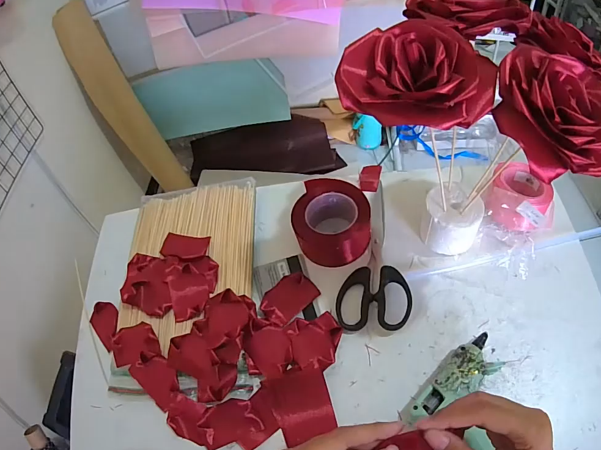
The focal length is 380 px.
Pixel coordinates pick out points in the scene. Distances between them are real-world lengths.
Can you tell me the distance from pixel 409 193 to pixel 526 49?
0.26m

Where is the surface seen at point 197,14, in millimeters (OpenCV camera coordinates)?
(-306, -589, 908)

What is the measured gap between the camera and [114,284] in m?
0.40

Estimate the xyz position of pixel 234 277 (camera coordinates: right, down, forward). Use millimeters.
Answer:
(-67, 52, 376)

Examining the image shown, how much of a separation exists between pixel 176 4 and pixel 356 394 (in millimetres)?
1030

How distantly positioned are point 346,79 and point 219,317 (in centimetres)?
23.4

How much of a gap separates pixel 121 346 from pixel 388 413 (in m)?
0.27

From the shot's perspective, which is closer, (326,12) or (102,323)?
(102,323)

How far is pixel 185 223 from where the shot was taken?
1.375ft

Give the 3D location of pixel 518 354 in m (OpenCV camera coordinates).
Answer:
(0.201, 0.119, 0.293)

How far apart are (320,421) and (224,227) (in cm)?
22.5

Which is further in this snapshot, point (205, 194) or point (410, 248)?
point (205, 194)

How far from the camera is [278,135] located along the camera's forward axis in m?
1.42

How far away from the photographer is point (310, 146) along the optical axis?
139.1 centimetres

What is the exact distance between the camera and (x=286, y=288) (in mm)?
368

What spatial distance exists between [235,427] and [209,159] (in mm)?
1255

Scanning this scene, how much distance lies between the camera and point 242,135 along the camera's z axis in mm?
1435

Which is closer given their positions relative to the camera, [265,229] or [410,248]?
[410,248]

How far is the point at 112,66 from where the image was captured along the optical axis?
99.1 centimetres

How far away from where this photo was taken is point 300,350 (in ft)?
1.06

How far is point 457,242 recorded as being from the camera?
330mm
